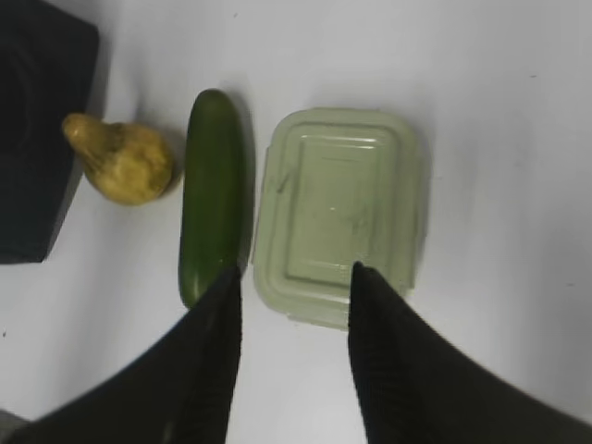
Measured from the camera, the farther of pixel (322, 117) and pixel (243, 65) is pixel (243, 65).
The camera sees the lunch box at (337, 215) at a depth of 30.0 centimeters.
Pixel (17, 237) appears at a camera distance of 38.5 centimeters.
The scene depth at pixel (22, 378) is 41.0 centimeters.
